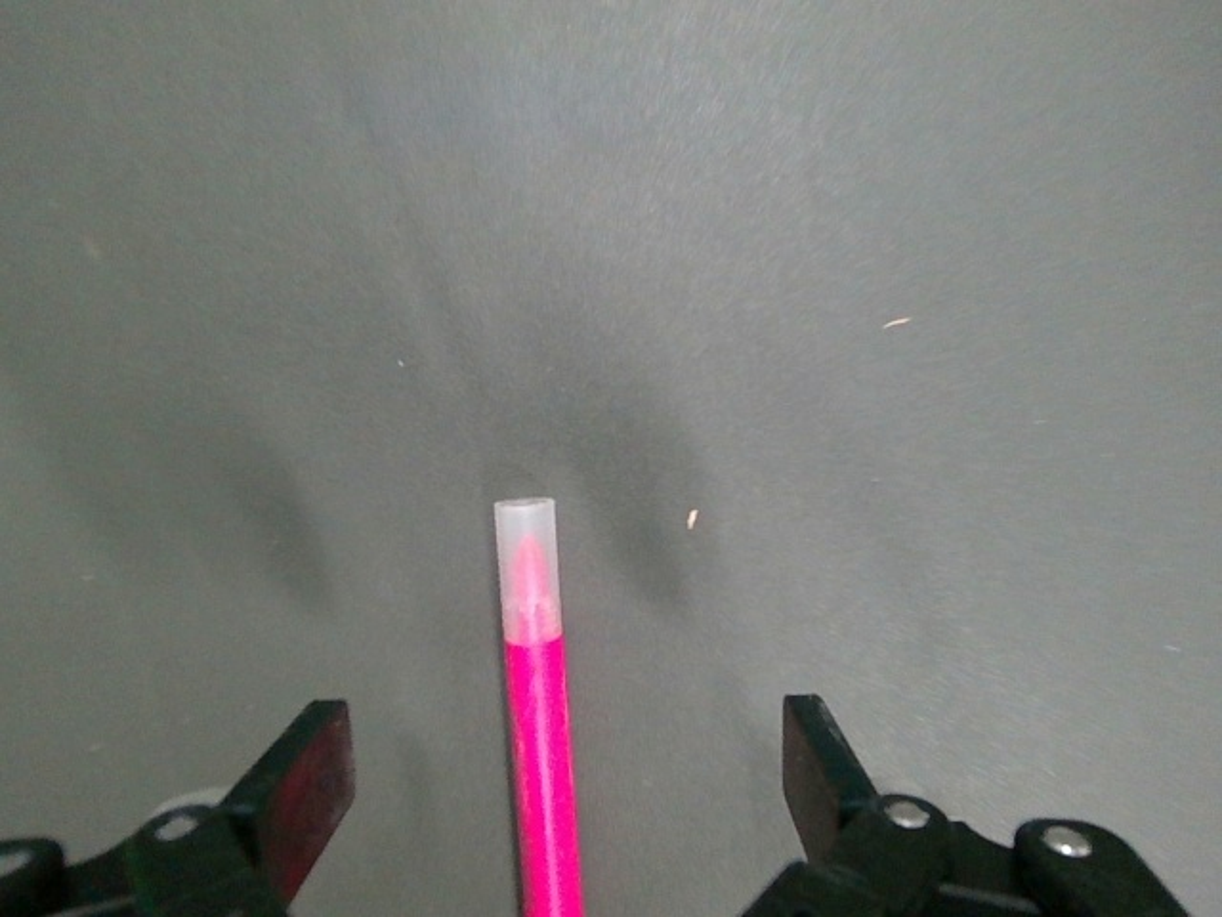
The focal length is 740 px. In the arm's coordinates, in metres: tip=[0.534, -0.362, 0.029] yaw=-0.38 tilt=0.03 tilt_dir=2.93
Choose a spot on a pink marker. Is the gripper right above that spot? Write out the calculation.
Pink marker: pixel (545, 791)
Going straight down, the gripper lands at: (583, 681)
Error right in the image ≈ -0.010 m
Error up in the image ≈ -0.026 m
Image right, in the arm's axes = (cos(yaw), sin(yaw)) = (cos(-0.38), sin(-0.38)) = (0.929, -0.371)
Image up, in the arm's axes = (-sin(yaw), cos(yaw)) = (0.371, 0.929)
Move = error right × image right + error up × image up = -0.010 × (0.929, -0.371) + (-0.026) × (0.371, 0.929) = (-0.019, -0.020) m
Target = tip + move = (0.534, -0.362) + (-0.019, -0.020) = (0.515, -0.382) m
Length of the move = √((-0.019)² + (-0.020)²) = 0.028 m
Lined up (within 0.02 m)? 0.028 ≥ 0.02, so no
